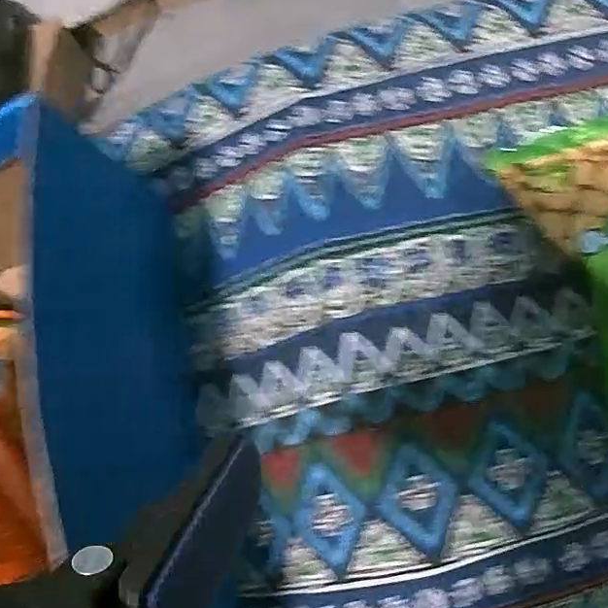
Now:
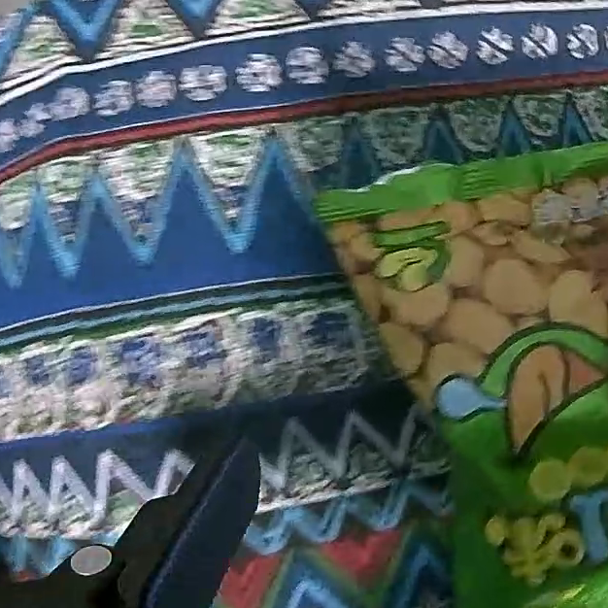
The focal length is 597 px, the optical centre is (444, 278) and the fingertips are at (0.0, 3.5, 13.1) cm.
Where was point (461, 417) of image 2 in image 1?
[595, 251]
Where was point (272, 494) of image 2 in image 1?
[472, 356]
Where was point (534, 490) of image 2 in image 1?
out of view
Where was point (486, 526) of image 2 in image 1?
out of view
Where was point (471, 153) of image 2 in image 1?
[577, 125]
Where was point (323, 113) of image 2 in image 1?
[479, 110]
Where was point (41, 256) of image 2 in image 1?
[295, 212]
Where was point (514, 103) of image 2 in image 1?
[599, 92]
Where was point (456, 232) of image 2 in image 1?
[576, 160]
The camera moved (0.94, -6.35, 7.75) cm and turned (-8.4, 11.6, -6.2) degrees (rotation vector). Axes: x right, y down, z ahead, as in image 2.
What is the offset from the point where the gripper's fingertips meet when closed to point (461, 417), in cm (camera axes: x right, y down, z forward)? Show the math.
Match in image 1: (595, 251)
Lens distortion: small
Corrected for the turn = (595, 251) rotated by (8.4, -11.6, 6.2) degrees = (479, 174)
Parallax in y = 174 - 417 = -243 px
Pixels from centre = 174 - 278 = -104 px
Depth = (focal length * move down - pixels from centre * move ahead) / parallax = (597 * (-6.35) - (-104) * 7.75) / (-243) = (-3790.95 - (-806)) / (-243) = -2984.95 / (-243) = 12.3 cm
Right of the camera = (x - centre x) * depth / focal length = (461 - 444) * 12.3 / 597 = 0.4 cm
Down from the camera = (y - centre y) * depth / focal length = (417 - 278) * 12.3 / 597 = 2.9 cm
Offset = (right, down, depth) - fingertips = (0.4, 2.9, 12.3) - (0.0, 3.5, 13.1) = (0.4, -0.6, -0.8) cm
If I closed now, would that point be between the fingertips? yes
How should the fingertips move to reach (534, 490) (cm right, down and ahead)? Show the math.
Match in image 1: out of view, so can't triangulate
Depth ≈ 11.8 cm
Right of the camera ≈ 1.9 cm
Down from the camera ≈ 4.4 cm
Offset = (right, down, depth) - fingertips = (1.9, 4.4, 11.8) - (0.0, 3.5, 13.1) = (1.9, 0.9, -1.3) cm
If I closed now, would that point be between the fingertips? yes
